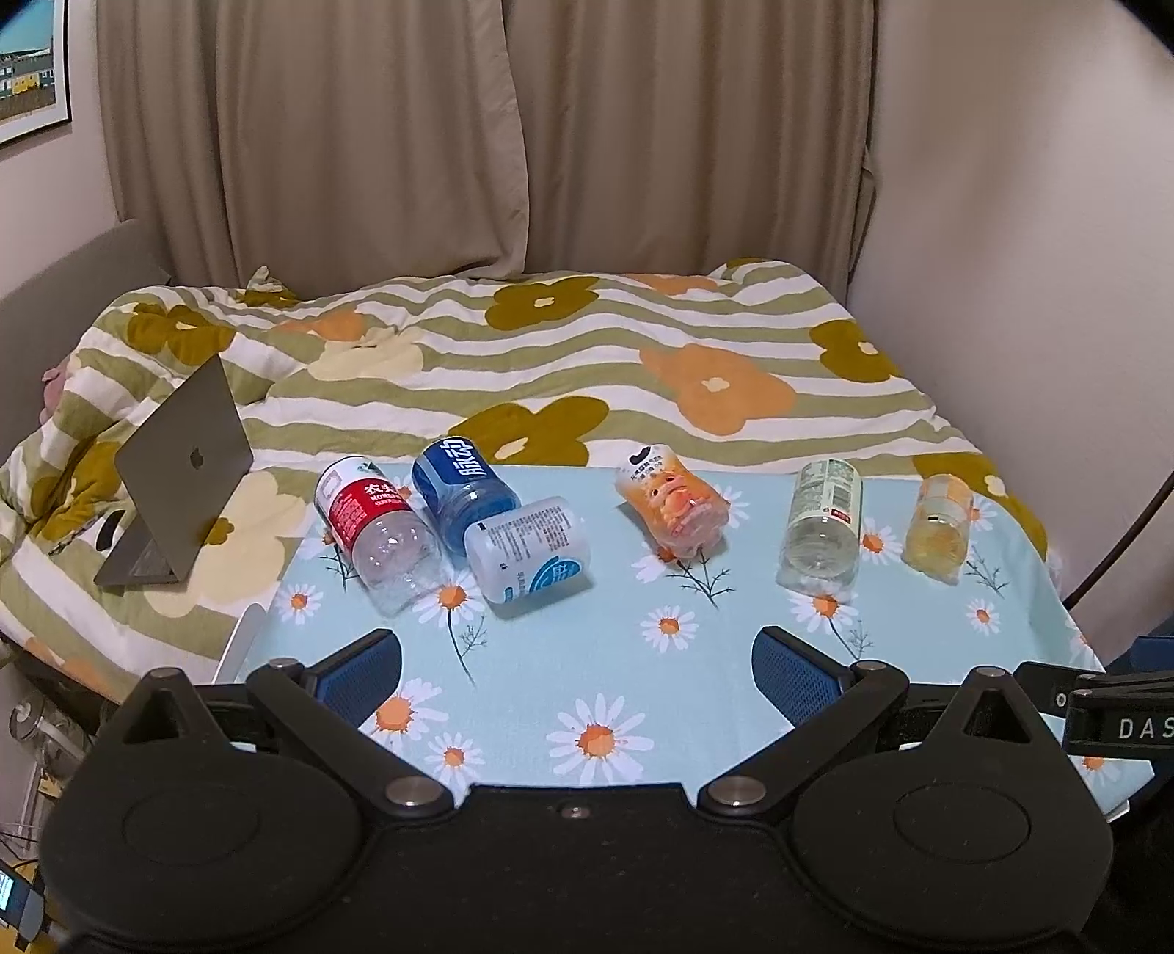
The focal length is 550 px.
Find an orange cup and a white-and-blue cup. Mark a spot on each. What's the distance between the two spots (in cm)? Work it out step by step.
Orange cup: at (679, 511), depth ≈ 38.8 cm
White-and-blue cup: at (529, 551), depth ≈ 35.9 cm
Difference across the image ≈ 10.8 cm
Depth difference = 38.8 − 35.9 = 2.9 cm
Straight-line distance = √(difference across the image² + depth difference²) = √(10.8² + 2.9²) = 11.2 cm
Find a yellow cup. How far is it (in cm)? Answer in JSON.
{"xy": [940, 529], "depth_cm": 37.5}
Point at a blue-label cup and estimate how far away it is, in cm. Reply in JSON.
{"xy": [463, 489], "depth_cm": 39.0}
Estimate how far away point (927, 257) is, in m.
0.978
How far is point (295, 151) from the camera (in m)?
1.120
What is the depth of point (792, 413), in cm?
88.1
